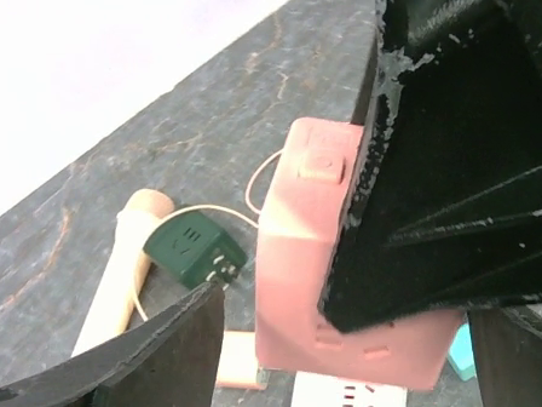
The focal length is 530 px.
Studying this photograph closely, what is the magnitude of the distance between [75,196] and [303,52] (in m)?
0.30

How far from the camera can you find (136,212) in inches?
19.62

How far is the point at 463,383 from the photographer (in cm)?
35.9

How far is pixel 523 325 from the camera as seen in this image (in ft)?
0.32

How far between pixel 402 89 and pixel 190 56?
24.41 inches

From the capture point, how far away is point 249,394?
0.41 meters

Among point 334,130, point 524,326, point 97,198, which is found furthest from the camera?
point 97,198

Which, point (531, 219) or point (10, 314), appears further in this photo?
point (10, 314)

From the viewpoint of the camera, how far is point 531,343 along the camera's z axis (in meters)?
0.09

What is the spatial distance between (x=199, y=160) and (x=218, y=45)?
7.01 inches

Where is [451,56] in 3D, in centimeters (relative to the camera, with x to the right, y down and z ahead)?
(2.8, -2.3, 8.0)

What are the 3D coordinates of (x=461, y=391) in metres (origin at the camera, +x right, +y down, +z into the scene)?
(0.137, 0.136, 0.356)

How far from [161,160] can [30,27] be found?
0.581 feet

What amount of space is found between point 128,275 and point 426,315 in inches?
15.14

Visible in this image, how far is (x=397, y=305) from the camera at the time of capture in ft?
0.42

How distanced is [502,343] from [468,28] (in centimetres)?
7.0

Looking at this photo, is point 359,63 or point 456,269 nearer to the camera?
point 456,269

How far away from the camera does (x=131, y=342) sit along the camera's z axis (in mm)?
103

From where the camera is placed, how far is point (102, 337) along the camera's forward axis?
460mm

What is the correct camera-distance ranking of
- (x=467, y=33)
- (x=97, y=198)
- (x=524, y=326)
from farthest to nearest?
1. (x=97, y=198)
2. (x=524, y=326)
3. (x=467, y=33)

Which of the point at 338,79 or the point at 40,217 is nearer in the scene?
the point at 338,79

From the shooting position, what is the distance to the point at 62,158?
0.65m

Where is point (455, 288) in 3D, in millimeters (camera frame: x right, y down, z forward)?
(43, 20, 117)
